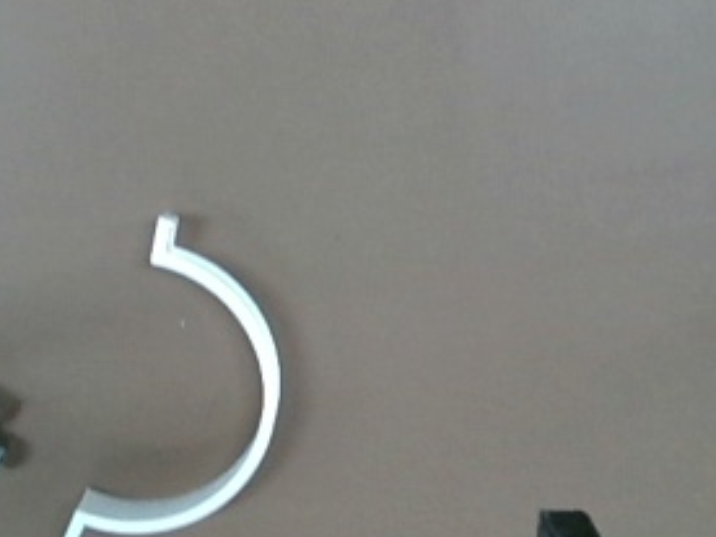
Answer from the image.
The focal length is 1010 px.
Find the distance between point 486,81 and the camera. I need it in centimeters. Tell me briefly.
Estimated at 54.6cm.
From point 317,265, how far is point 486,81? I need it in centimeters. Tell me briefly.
Best guess: 13.8cm.
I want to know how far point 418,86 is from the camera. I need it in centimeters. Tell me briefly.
I'd say 54.7cm.
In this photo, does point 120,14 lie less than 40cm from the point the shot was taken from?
no
